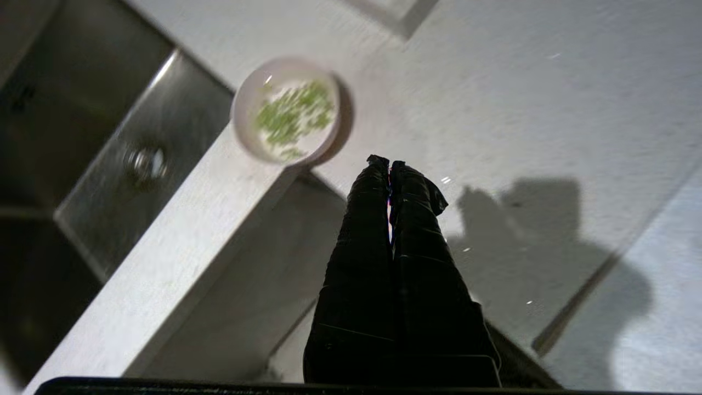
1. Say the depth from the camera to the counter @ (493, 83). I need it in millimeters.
321mm
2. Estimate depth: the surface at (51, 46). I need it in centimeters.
47.3cm
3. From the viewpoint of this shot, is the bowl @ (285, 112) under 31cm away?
no
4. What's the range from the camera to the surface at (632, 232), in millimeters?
288mm
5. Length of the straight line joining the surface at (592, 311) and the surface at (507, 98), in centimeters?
19.6cm
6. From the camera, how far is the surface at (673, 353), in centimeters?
27.6cm
